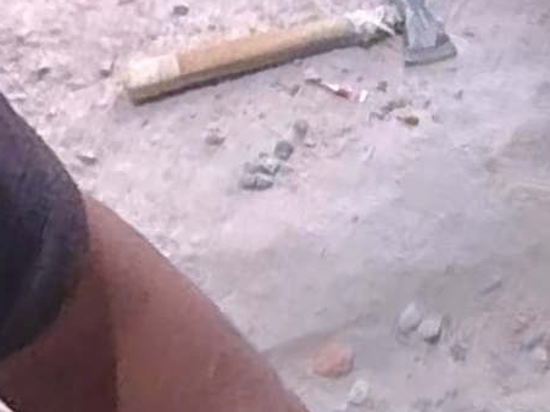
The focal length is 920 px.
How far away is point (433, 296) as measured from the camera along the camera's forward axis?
694 mm

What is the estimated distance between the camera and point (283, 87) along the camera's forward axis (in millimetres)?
847

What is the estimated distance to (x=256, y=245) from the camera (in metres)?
0.72

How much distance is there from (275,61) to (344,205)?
0.651 feet

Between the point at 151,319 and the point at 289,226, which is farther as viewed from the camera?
the point at 289,226

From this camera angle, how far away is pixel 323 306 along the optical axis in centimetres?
68.3

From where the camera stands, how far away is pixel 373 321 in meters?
0.68

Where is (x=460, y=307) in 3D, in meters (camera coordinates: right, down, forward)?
(0.140, 0.077, 0.691)

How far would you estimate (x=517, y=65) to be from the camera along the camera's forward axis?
2.754 ft

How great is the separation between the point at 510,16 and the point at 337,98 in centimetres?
20.6

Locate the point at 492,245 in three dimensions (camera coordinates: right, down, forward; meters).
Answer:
(0.168, 0.031, 0.708)

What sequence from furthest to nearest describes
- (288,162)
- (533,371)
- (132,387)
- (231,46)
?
(231,46) > (288,162) > (533,371) > (132,387)

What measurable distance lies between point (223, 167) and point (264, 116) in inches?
2.78

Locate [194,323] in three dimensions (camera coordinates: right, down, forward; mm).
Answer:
(-28, 41, 321)

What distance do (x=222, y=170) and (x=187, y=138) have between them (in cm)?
5.2

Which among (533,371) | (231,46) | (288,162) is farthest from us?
(231,46)

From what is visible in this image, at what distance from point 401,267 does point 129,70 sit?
332mm

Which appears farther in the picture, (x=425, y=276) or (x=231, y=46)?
(x=231, y=46)

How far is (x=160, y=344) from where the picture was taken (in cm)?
31.2

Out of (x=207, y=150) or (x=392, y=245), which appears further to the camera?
(x=207, y=150)

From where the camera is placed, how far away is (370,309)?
2.251 ft

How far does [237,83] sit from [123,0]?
18.2 cm

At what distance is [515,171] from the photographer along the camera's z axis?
74.5 cm
